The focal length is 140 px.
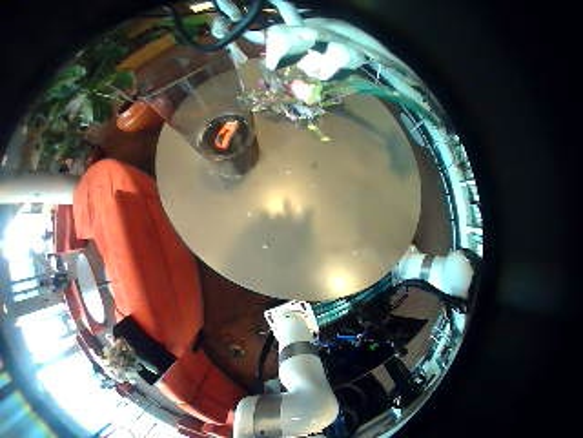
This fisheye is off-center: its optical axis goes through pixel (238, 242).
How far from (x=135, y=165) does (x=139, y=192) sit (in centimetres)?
93.2

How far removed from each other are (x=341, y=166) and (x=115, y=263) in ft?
3.453

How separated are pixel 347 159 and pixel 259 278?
0.367m

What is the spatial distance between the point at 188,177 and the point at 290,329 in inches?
18.93

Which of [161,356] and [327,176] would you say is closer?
[327,176]

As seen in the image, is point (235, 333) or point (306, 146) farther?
point (235, 333)

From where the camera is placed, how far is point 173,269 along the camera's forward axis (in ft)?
2.667

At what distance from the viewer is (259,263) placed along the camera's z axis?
0.308m

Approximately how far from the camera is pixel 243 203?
306mm

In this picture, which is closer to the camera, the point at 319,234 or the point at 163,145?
the point at 319,234

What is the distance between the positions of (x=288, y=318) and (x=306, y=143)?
0.469 m

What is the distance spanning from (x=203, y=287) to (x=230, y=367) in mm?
976

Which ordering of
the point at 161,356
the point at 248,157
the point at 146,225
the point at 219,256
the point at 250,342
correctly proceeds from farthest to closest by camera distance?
the point at 250,342 → the point at 146,225 → the point at 161,356 → the point at 219,256 → the point at 248,157

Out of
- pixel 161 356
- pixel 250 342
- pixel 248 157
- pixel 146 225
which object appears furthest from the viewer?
pixel 250 342

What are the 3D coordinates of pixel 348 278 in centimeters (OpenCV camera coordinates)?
(26.5, 8.4, 26.3)

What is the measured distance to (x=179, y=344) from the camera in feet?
2.350

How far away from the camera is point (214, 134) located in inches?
6.57

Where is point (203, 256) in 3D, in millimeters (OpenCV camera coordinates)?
(-88, 34, 339)

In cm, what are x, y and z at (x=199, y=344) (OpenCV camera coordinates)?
(-36.8, 97.1, 109.4)

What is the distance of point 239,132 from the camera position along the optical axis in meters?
0.185

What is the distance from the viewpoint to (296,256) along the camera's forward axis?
289mm

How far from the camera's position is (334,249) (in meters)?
0.268

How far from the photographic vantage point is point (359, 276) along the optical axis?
0.838 ft
